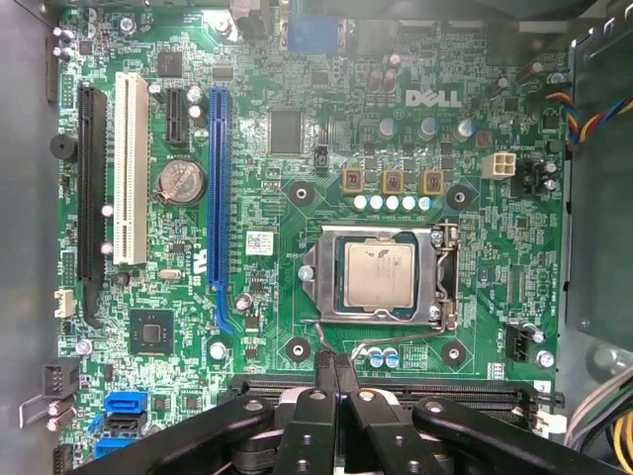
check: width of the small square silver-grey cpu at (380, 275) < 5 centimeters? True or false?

true

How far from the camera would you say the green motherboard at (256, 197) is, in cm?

Its depth is about 18.7 centimeters.

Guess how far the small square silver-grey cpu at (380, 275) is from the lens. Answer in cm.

Estimated at 18.1 centimeters.

